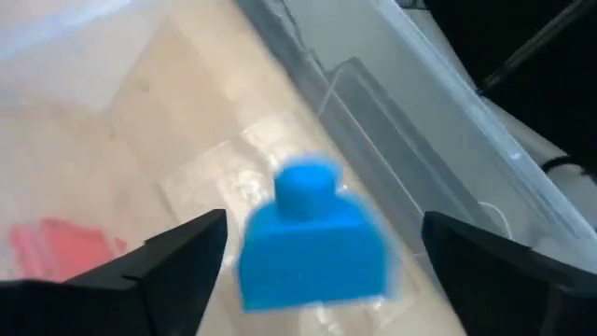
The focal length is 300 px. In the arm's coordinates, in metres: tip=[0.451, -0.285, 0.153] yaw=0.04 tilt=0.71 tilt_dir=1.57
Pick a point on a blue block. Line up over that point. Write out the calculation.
Blue block: pixel (312, 242)
Going straight down, the gripper lands at: (329, 220)
Error right in the image ≈ -0.006 m
Error up in the image ≈ -0.008 m
Image right, in the arm's axes = (cos(yaw), sin(yaw)) = (cos(0.04), sin(0.04)) = (0.999, 0.040)
Image up, in the arm's axes = (-sin(yaw), cos(yaw)) = (-0.040, 0.999)
Move = error right × image right + error up × image up = -0.006 × (0.999, 0.040) + (-0.008) × (-0.040, 0.999) = (-0.006, -0.008) m
Goal = tip + move = (0.451, -0.285) + (-0.006, -0.008) = (0.445, -0.293) m
Distance to move = √((-0.006)² + (-0.008)²) = 0.010 m
Already lined up (within 0.02 m)? 0.010 < 0.02, so yes
